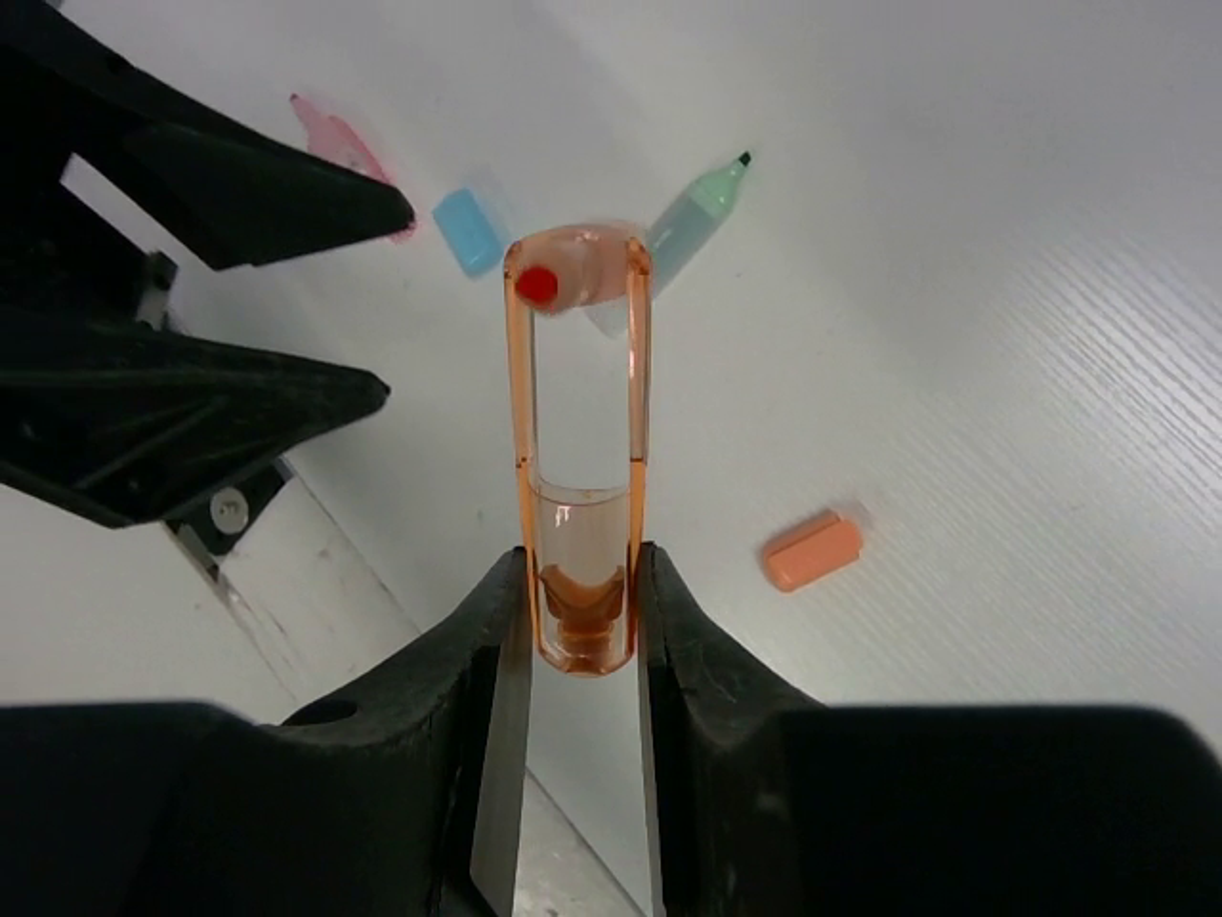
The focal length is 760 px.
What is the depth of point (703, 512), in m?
0.36
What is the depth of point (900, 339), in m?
0.33
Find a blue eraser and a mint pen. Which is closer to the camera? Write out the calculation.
Blue eraser: pixel (461, 218), depth ≈ 38.2 cm
Mint pen: pixel (701, 209), depth ≈ 34.4 cm
Compare the depths: 34.4 < 38.2
Closer to the camera: mint pen
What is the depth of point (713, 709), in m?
0.07
